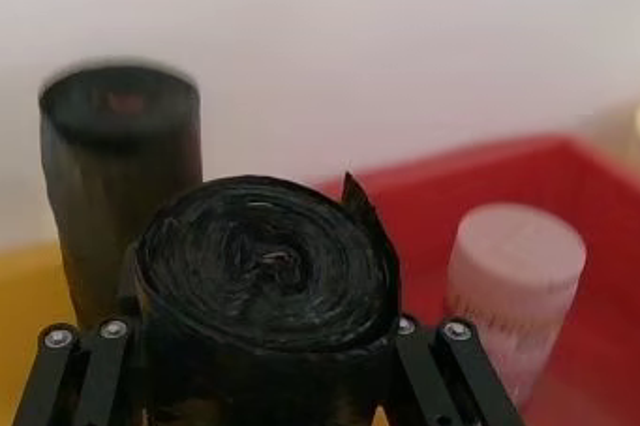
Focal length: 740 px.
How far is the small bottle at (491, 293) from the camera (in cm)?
29.1
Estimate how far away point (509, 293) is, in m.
0.294
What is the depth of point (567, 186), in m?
0.409
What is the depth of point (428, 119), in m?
0.370
